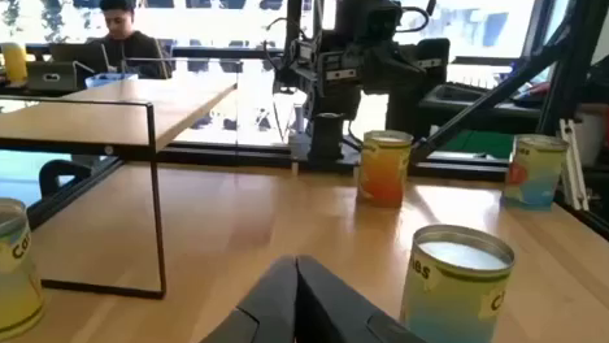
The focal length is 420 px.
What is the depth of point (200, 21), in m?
2.991
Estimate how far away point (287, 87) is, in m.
0.873
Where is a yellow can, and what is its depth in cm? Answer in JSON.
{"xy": [386, 144], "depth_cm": 56.5}
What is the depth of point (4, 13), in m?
2.949
